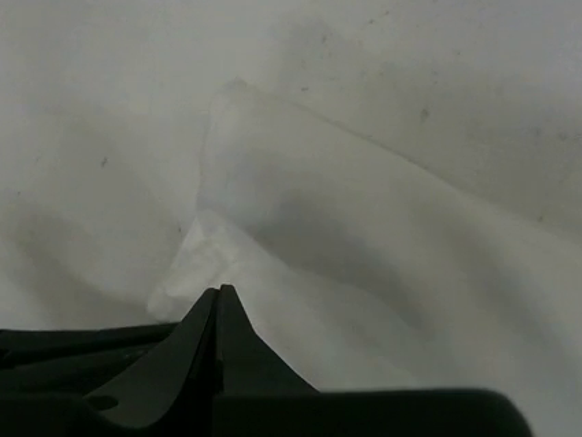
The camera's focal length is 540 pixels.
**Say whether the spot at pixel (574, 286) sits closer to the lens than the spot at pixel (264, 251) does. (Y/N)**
Y

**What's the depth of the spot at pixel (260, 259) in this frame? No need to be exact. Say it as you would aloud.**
one hundred ninety-seven millimetres

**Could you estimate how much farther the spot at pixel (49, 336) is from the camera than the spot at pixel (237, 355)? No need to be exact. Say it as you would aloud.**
eighty-seven millimetres

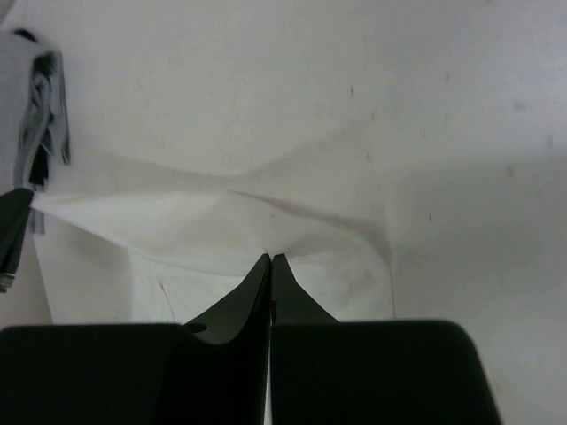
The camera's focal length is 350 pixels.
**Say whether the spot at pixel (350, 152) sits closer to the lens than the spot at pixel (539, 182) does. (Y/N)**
N

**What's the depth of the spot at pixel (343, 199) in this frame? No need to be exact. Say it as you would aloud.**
two hundred eighteen millimetres

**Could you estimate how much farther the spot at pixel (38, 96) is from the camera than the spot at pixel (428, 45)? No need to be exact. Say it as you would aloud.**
two hundred seventy-five millimetres

